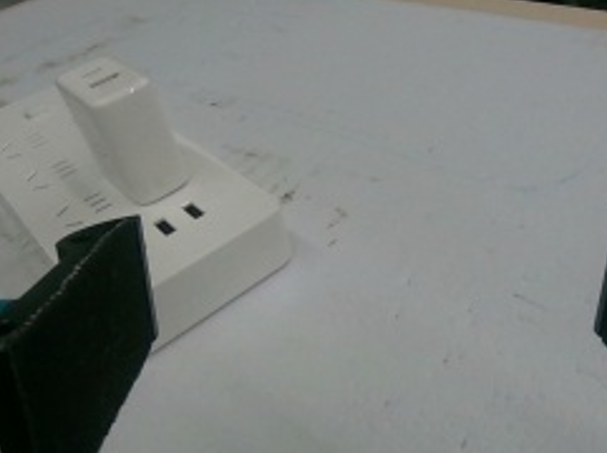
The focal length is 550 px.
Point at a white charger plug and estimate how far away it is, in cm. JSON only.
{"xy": [107, 91], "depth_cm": 21.0}
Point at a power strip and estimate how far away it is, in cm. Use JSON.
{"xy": [220, 242], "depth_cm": 21.5}
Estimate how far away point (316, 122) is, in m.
0.335
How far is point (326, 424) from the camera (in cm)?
18.7
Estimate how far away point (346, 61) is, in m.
0.391
